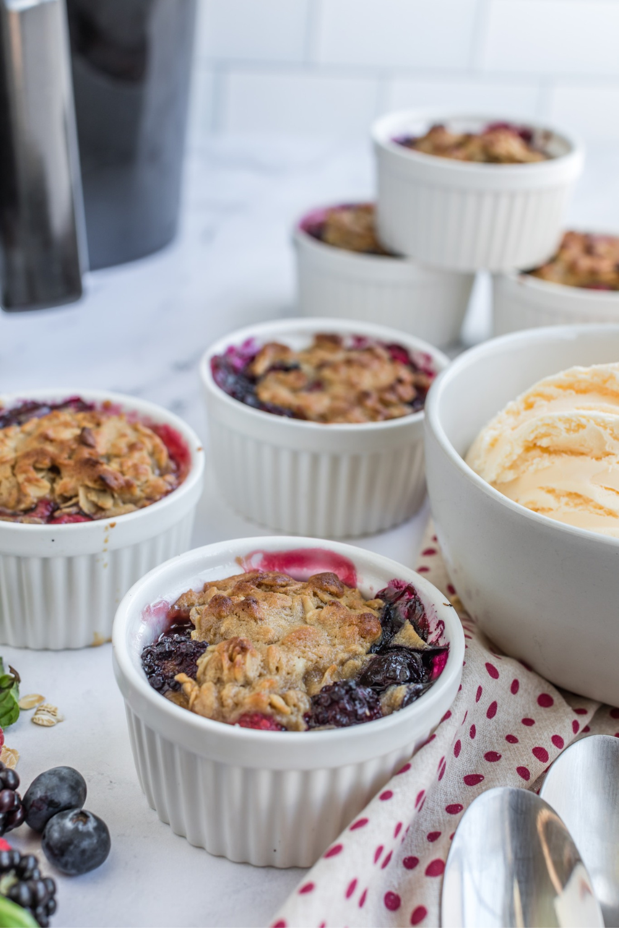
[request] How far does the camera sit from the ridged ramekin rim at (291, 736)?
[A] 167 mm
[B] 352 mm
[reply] [B]
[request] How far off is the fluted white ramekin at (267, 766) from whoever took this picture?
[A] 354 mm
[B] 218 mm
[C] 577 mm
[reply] [A]
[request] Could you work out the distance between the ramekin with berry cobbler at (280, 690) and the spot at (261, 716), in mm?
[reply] 13 mm
